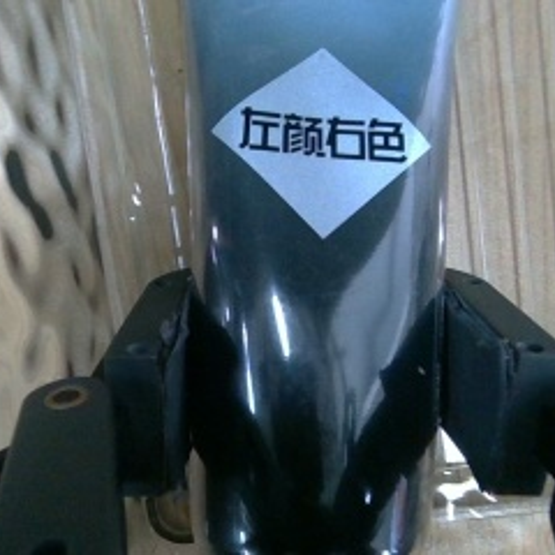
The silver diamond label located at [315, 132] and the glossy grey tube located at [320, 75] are 0.9 cm apart.
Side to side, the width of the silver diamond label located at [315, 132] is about 2.3 cm.
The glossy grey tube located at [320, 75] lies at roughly 7.7 cm from the camera.
